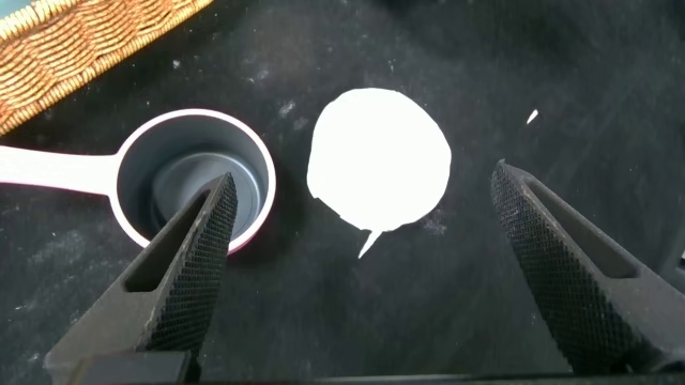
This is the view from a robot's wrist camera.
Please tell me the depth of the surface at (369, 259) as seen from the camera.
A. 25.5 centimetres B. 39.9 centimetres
A
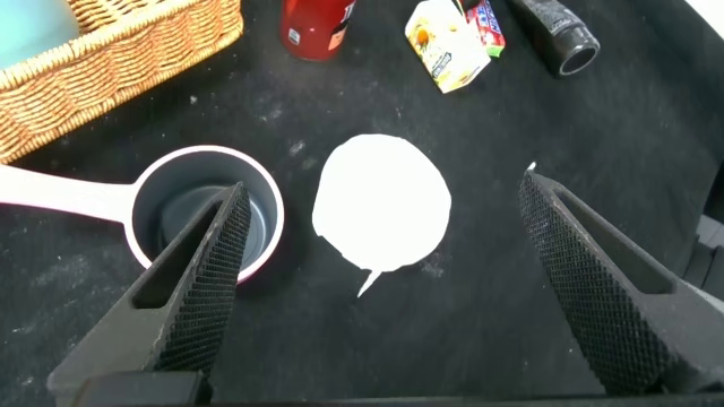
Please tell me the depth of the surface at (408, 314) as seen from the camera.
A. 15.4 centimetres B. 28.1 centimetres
B
